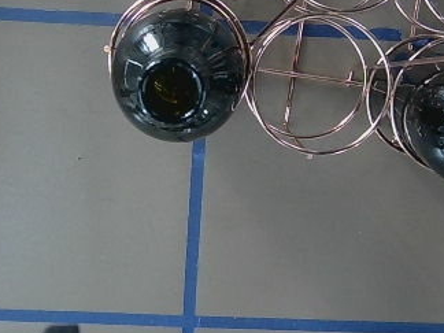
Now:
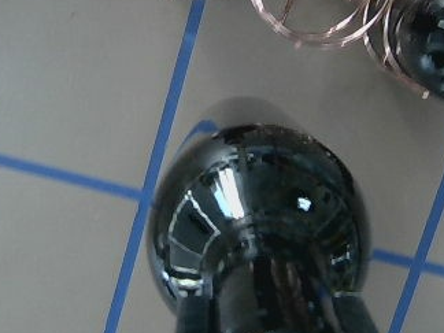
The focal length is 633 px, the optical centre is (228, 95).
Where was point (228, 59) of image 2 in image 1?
[241, 169]
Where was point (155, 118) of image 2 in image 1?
[181, 242]
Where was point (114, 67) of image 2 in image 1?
[131, 201]
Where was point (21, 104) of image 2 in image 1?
[46, 258]
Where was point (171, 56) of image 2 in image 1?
[185, 178]
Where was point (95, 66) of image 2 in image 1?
[111, 204]
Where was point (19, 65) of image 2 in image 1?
[37, 219]
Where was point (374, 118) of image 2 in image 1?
[398, 195]
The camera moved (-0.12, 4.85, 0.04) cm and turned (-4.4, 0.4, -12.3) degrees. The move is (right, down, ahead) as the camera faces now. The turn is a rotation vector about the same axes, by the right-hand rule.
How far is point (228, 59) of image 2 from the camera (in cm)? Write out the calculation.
Same point in image 1: (241, 169)
Lens distortion: small
Without the rotation = (241, 169) rotated by (4.4, -0.4, 12.3) degrees = (226, 121)
Shift in y = 121 − 59 = 62 px
Pixels from centre = 121 − 95 = 26 px
Depth = (focal length × move down − pixels from centre × move ahead) ÷ shift = (633 × 4.85 − 26 × 0.04) ÷ 62 = (3070.05 − 1.04) ÷ 62 = 3069.01 ÷ 62 = 49.5 cm
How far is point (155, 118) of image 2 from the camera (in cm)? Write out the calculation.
Same point in image 1: (181, 242)
Lens distortion: small
Without the rotation = (181, 242) rotated by (4.4, -0.4, 12.3) degrees = (153, 178)
Shift in y = 178 − 118 = 60 px
Pixels from centre = 178 − 95 = 83 px
Depth = (focal length × move down − pixels from centre × move ahead) ÷ shift = (633 × 4.85 − 83 × 0.04) ÷ 60 = (3070.05 − 3.32) ÷ 60 = 3066.73 ÷ 60 = 51.1 cm
